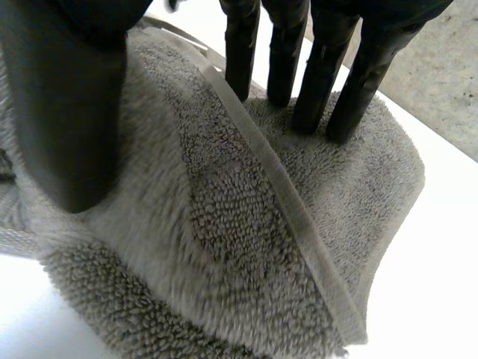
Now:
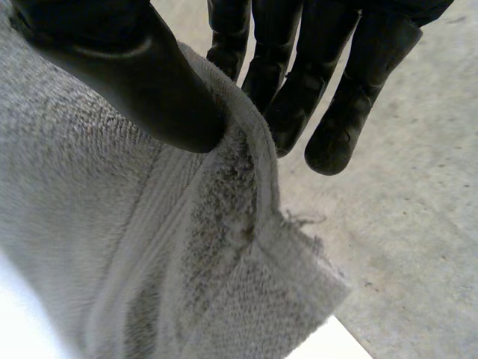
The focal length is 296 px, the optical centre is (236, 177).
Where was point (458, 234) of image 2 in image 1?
out of view
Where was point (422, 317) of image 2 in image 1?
out of view
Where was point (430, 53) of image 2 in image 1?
out of view
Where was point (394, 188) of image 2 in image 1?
out of view
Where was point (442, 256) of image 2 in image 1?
out of view
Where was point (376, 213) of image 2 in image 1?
out of view
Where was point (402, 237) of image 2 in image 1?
out of view
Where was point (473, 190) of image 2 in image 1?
out of view
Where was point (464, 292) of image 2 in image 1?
out of view
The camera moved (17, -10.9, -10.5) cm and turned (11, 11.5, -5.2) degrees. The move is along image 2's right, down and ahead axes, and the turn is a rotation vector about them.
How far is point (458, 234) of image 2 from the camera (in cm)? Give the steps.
In image 1: out of view, so can't triangulate
Estimated depth ≈ 52.0 cm
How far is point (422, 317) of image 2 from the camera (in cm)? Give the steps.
In image 1: out of view, so can't triangulate
Estimated depth ≈ 55.4 cm
